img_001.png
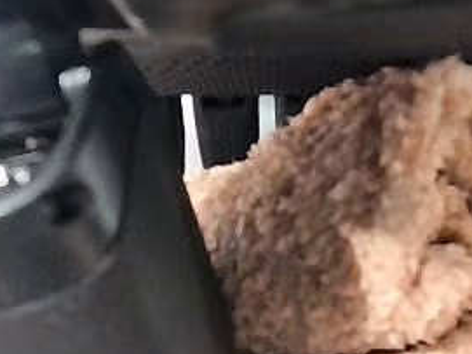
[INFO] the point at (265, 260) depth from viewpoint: 0.074 m
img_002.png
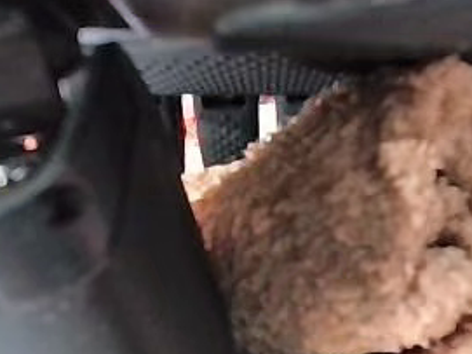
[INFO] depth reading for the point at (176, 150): 0.076 m
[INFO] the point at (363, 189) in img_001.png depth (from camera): 0.069 m
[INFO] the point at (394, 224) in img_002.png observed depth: 0.071 m
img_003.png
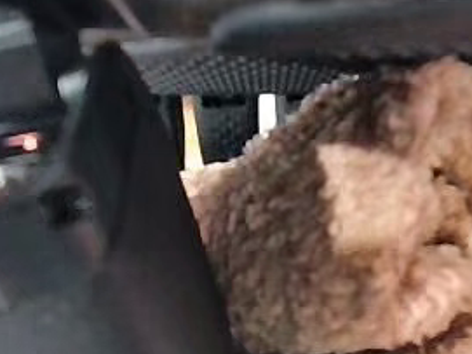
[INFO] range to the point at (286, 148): 0.079 m
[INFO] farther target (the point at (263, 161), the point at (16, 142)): the point at (263, 161)
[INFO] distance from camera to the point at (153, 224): 0.063 m
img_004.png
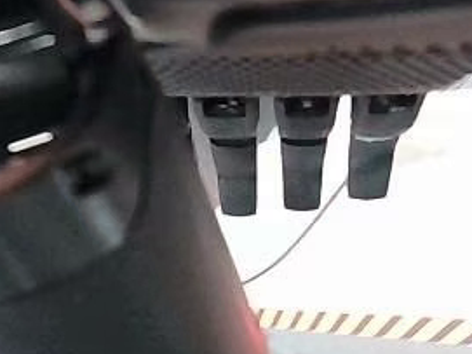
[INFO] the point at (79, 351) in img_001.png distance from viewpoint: 0.060 m
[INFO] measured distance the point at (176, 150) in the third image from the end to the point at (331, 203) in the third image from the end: 0.024 m
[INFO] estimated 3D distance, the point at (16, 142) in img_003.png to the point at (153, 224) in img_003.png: 0.018 m
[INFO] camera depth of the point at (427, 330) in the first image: 0.069 m
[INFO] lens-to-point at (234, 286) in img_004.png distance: 0.075 m
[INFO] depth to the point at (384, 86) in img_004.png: 0.083 m
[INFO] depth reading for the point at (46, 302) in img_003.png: 0.056 m
